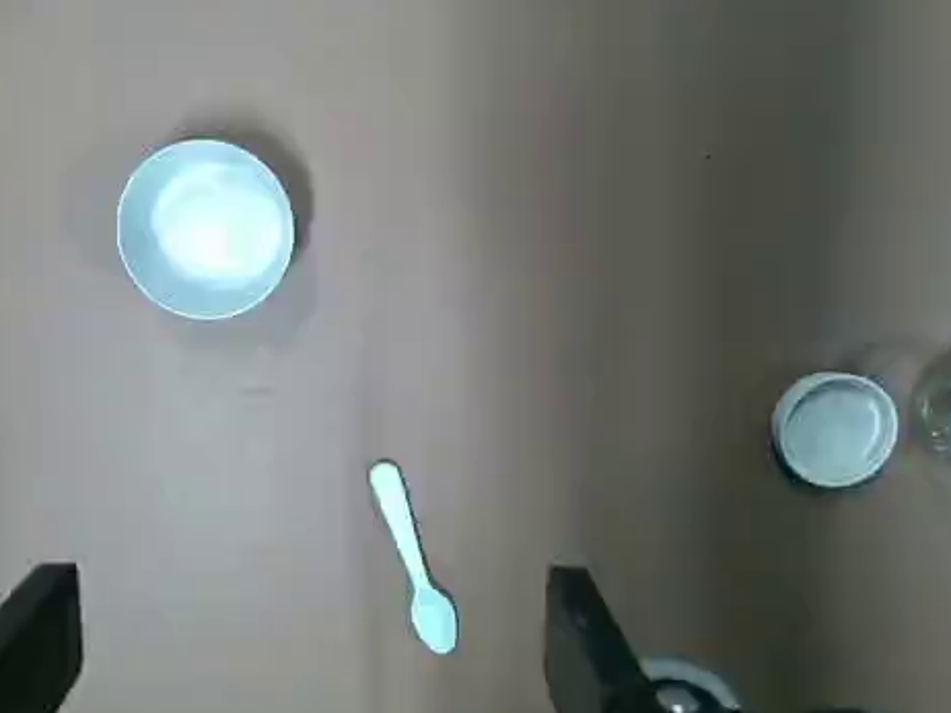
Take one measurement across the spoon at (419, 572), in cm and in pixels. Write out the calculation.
True span ≈ 16.5 cm
Edge pixels: (381, 459), (446, 653)
Span in pixels = √((446 − 381)² + (653 − 459)²) = 205 px
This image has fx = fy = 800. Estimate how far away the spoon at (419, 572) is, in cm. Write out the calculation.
Distance from the camera = focal length × true span / span in pixels = 800 × 16.5 / 205 = 64.4 cm
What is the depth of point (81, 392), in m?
0.599
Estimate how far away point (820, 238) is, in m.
0.569
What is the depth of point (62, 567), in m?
0.137
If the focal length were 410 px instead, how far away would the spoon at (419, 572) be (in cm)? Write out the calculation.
Distance from the camera = focal length × true span / span in pixels = 410 × 16.5 / 205 = 33.0 cm
